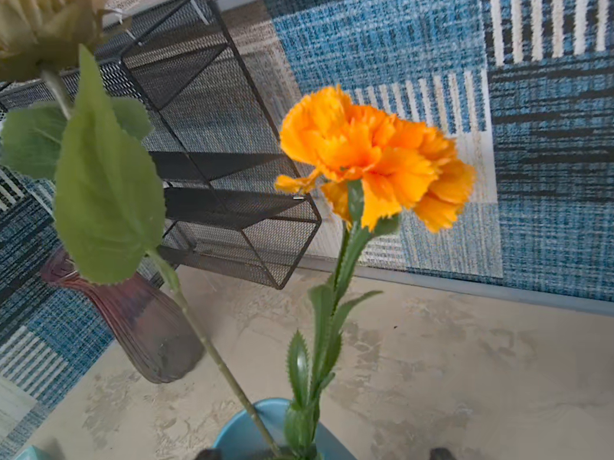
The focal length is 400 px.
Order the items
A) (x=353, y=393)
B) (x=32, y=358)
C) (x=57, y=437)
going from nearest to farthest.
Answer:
(x=353, y=393) → (x=57, y=437) → (x=32, y=358)

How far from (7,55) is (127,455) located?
50.1 centimetres

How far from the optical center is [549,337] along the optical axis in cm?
41.3

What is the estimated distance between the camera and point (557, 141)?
37.0 cm

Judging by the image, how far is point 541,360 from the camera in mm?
398

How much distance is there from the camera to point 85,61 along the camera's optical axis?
0.526ft

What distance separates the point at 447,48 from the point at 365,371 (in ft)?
1.105

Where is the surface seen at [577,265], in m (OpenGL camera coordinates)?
(0.307, -0.039, -0.437)

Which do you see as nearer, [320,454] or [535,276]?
[320,454]

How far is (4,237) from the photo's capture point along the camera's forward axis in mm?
641

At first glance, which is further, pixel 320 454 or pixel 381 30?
pixel 381 30

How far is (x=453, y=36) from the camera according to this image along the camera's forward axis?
0.362 metres

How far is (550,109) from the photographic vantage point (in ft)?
1.173

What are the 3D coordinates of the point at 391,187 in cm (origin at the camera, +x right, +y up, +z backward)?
(2.9, 1.3, -13.3)

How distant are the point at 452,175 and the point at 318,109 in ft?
0.173

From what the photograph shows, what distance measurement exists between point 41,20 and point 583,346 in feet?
1.604

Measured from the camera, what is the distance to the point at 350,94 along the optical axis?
1.502 ft

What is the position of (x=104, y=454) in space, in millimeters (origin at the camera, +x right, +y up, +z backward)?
(-269, -283, -532)

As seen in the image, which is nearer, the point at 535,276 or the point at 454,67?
the point at 454,67

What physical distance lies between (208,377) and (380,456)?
0.272 meters

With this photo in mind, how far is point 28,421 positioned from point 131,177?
70.0cm

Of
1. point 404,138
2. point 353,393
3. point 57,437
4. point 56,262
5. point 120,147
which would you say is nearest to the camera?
point 404,138

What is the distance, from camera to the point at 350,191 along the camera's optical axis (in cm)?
14.6
